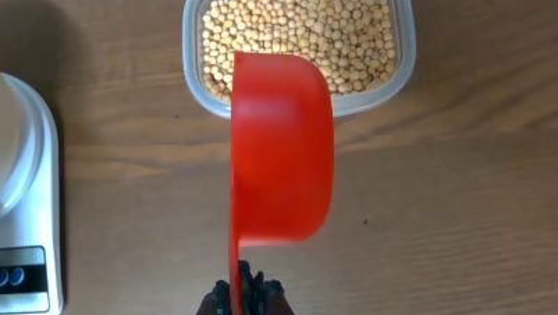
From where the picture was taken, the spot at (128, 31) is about 0.403 meters away.
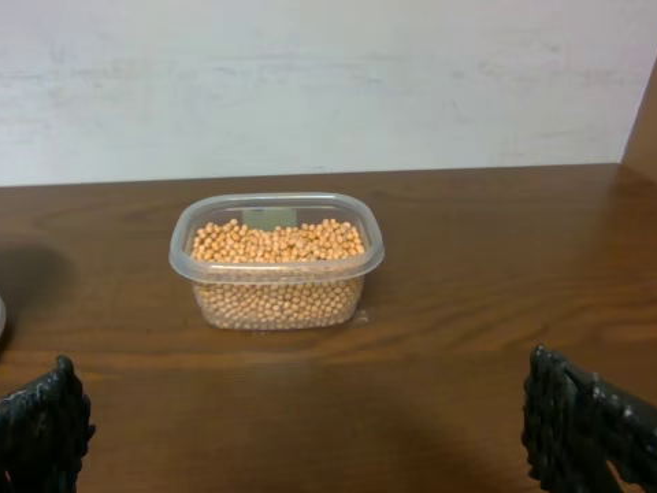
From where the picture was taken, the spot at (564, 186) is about 0.613 meters away.
